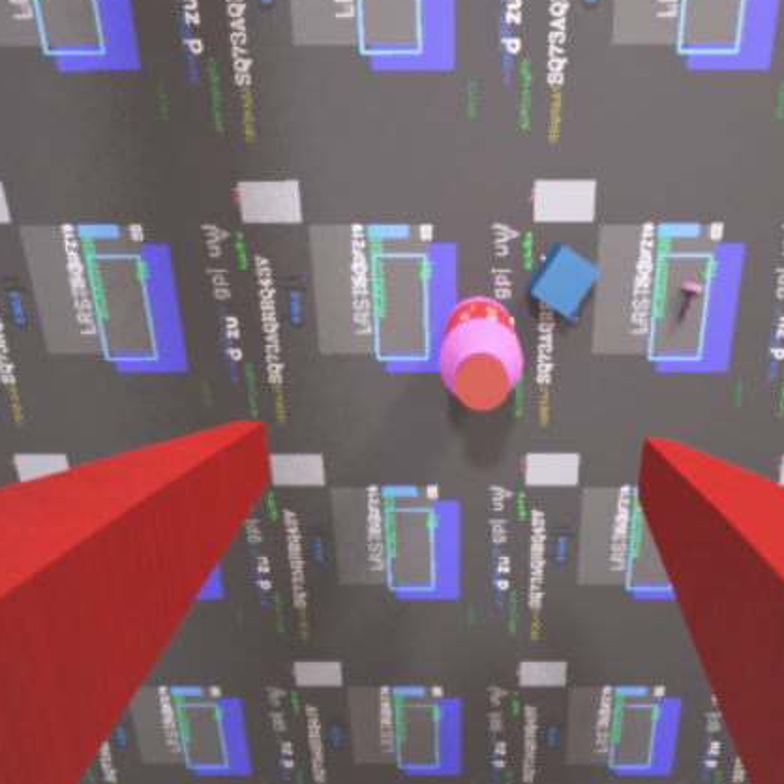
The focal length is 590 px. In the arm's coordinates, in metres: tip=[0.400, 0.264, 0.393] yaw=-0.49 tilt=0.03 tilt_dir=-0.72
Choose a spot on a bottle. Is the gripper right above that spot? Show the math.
Bottle: at (481, 353)
Spot straight below the gripper: (467, 270)
Offset right in the picture ~ 0.011 m
Offset up in the picture ~ -0.031 m
Picture right, in the arm's axes = (cos(yaw), sin(yaw)) = (cos(-0.49), sin(-0.49)) = (0.882, -0.471)
Picture up, in the arm's axes = (-sin(yaw), cos(yaw)) = (0.471, 0.882)
Move = offset right * picture right + offset up * picture up = 0.011 * (0.882, -0.471) + (-0.031) * (0.471, 0.882) = (-0.005, -0.033) m
Goal = tip + move = (0.400, 0.264) + (-0.005, -0.033) = (0.395, 0.231) m
Distance to move = sqrt((-0.005)**2 + (-0.033)**2) = 0.033 m
Lined up (within 0.02 m)? 0.033 >= 0.02, so no
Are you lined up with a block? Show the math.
Block: at (563, 278)
Spot straight below the gripper: (467, 270)
Offset right in the picture ~ 0.068 m
Offset up in the picture ~ 0.001 m
Picture right, in the arm's axes = (cos(yaw), sin(yaw)) = (cos(-0.49), sin(-0.49)) = (0.882, -0.471)
Picture up, in the arm's axes = (-sin(yaw), cos(yaw)) = (0.471, 0.882)
Move = offset right * picture right + offset up * picture up = 0.068 * (0.882, -0.471) + 0.001 * (0.471, 0.882) = (0.060, -0.031) m
Goal = tip + move = (0.400, 0.264) + (0.060, -0.031) = (0.460, 0.233) m
Distance to move = sqrt(0.060**2 + (-0.031)**2) = 0.068 m
Lined up (within 0.02 m)? 0.068 >= 0.02, so no
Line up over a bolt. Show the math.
Bolt: at (689, 299)
Spot straight below the gripper: (467, 270)
Offset right in the picture ~ 0.167 m
Offset up in the picture ~ -0.014 m
Picture right, in the arm's axes = (cos(yaw), sin(yaw)) = (cos(-0.49), sin(-0.49)) = (0.882, -0.471)
Picture up, in the arm's axes = (-sin(yaw), cos(yaw)) = (0.471, 0.882)
Move = offset right * picture right + offset up * picture up = 0.167 * (0.882, -0.471) + (-0.014) * (0.471, 0.882) = (0.141, -0.091) m
Goal = tip + move = (0.400, 0.264) + (0.141, -0.091) = (0.541, 0.173) m
Distance to move = sqrt(0.141**2 + (-0.091)**2) = 0.168 m
Lined up before the move (within 0.02 m)? 0.168 >= 0.02, so no
